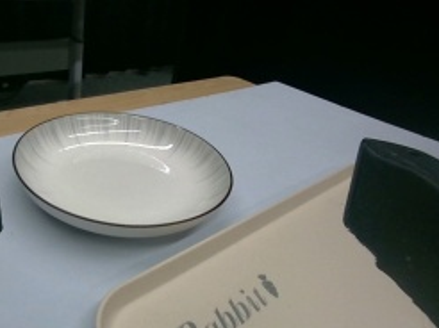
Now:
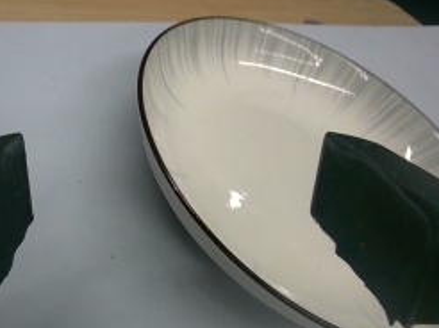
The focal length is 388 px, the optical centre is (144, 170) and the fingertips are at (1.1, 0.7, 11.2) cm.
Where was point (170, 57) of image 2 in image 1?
[38, 141]
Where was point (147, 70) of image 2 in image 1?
[19, 147]
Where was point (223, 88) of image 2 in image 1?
[79, 150]
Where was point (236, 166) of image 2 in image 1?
[87, 187]
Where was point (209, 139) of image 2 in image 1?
[71, 177]
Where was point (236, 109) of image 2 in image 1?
[91, 160]
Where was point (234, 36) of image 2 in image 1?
[79, 122]
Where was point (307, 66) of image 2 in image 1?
[130, 127]
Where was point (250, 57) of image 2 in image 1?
[94, 131]
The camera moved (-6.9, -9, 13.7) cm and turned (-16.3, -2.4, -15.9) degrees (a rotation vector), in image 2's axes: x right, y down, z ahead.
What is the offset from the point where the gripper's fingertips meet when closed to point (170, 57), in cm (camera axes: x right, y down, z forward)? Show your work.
In image 1: (38, 141)
Lens distortion: small
Without the rotation = (38, 141) rotated by (16.3, 2.4, 15.9) degrees = (77, -2)
Parallax in x = 77 − 170 = -93 px
Pixels from centre = 77 − 144 = -67 px
Depth = (focal length × move right − pixels from centre × move ahead) / parallax = (388 × (-6.9) − (-67) × 13.7) / (-93) = (-2677.2 − (-917.9)) / (-93) = -1759.3 / (-93) = 18.9 cm
Right of the camera = (x − centre x) × depth / focal length = (170 − 144) × 18.9 / 388 = 1.3 cm
Down from the camera = (y − centre y) × depth / focal length = (57 − 170) × 18.9 / 388 = -5.5 cm
From the fingertips = (right, down, depth) − fingertips = (1.3, -5.5, 18.9) − (1.1, 0.7, 11.2) = (0.2, -6.2, 7.7) cm
Between the fingers? no
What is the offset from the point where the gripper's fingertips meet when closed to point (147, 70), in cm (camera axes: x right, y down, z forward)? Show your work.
In image 1: (19, 147)
Lens distortion: small
Without the rotation = (19, 147) rotated by (16.3, 2.4, 15.9) degrees = (56, -1)
Parallax in x = 56 − 147 = -91 px
Pixels from centre = 56 − 144 = -88 px
Depth = (focal length × move right − pixels from centre × move ahead) / parallax = (388 × (-6.9) − (-88) × 13.7) / (-91) = (-2677.2 − (-1205.6)) / (-91) = -1471.6 / (-91) = 16.2 cm
Right of the camera = (x − centre x) × depth / focal length = (147 − 144) × 16.2 / 388 = 0.1 cm
Down from the camera = (y − centre y) × depth / focal length = (70 − 170) × 16.2 / 388 = -4.2 cm
From the fingertips = (right, down, depth) − fingertips = (0.1, -4.2, 16.2) − (1.1, 0.7, 11.2) = (-1.0, -4.9, 5.0) cm
Between the fingers? no
